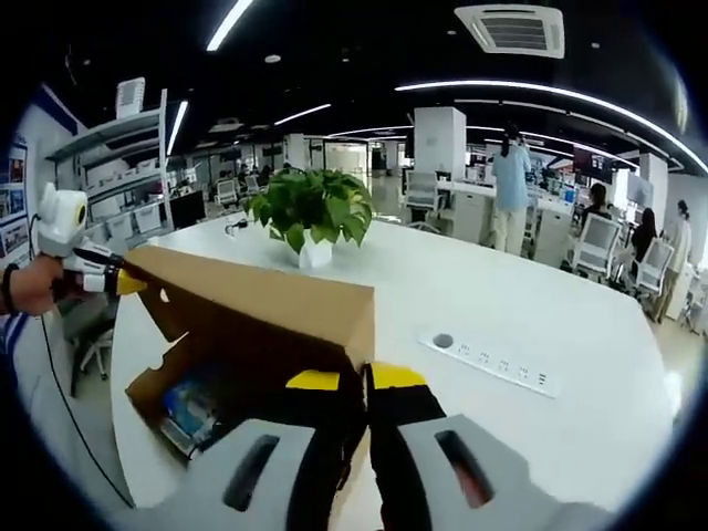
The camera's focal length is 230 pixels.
<question>How far off is the potted plant seen at (313, 216) from the spot at (344, 61)? Report lengths in cm.</question>
<answer>371</answer>
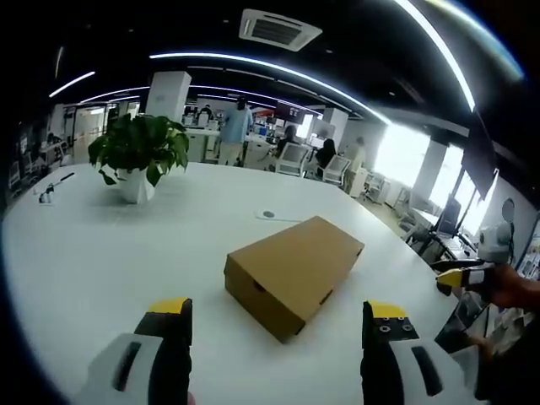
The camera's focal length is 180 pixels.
<question>How far off is the spot at (299, 146) from the spot at (173, 156)? Report lengths in cm.</question>
<answer>230</answer>
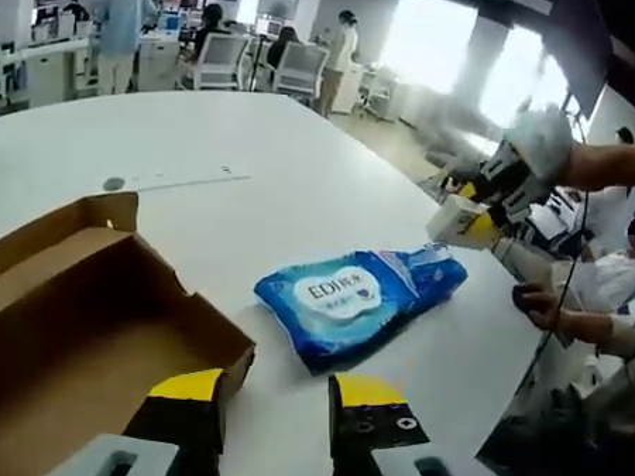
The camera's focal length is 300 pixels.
<question>How far off is the open brown shoe box seen at (55, 319) from the white table seen at (239, 151)? Report lengths in cm.</question>
<answer>50</answer>
